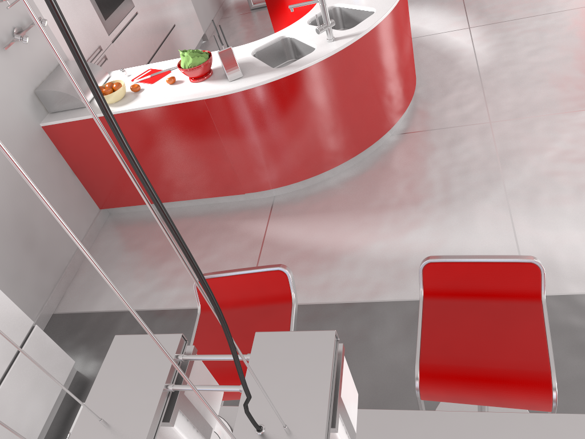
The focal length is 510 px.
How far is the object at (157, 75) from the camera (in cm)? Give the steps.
Edge pixels: (137, 81), (177, 67)
True span: about 28.7 cm
Span in pixels = sqrt((177 - 137)^2 + (81 - 67)^2) = 42 px
Distance from the camera = focal length * true span / span in pixels = 510 * 28.7 / 42 = 348.5 cm
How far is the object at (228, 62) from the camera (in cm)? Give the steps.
Edge pixels: (224, 49), (236, 79)
True span: about 19.8 cm
Span in pixels = sqrt((236 - 224)^2 + (79 - 49)^2) = 32 px
Distance from the camera = focal length * true span / span in pixels = 510 * 19.8 / 32 = 315.6 cm
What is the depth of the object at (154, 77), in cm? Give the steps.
Edge pixels: (138, 81), (170, 71)
True span: about 22.7 cm
Span in pixels = sqrt((170 - 138)^2 + (81 - 71)^2) = 34 px
Distance from the camera = focal length * true span / span in pixels = 510 * 22.7 / 34 = 340.5 cm
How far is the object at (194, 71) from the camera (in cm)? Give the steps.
Edge pixels: (177, 67), (212, 55)
True span: about 22.9 cm
Span in pixels = sqrt((212 - 177)^2 + (67 - 55)^2) = 37 px
Distance from the camera = focal length * true span / span in pixels = 510 * 22.9 / 37 = 315.6 cm
